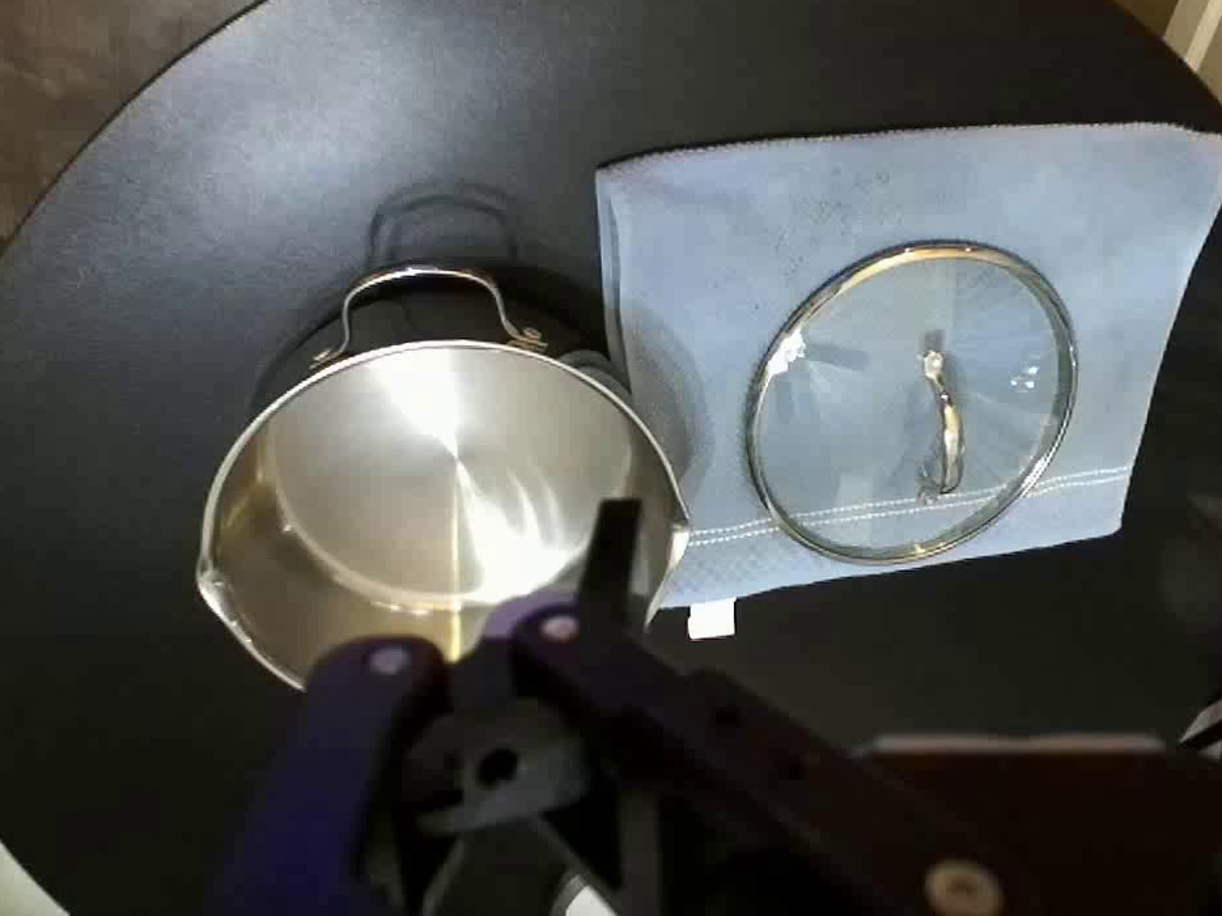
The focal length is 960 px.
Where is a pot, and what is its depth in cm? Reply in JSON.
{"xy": [408, 488], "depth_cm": 62.3}
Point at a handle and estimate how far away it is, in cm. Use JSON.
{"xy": [938, 482], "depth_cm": 71.5}
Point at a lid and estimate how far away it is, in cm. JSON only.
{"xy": [915, 381], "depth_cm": 68.0}
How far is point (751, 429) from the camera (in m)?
0.656
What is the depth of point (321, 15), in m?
0.498
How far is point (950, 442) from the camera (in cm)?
67.1
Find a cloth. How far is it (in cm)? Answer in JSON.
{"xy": [741, 220], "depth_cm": 59.3}
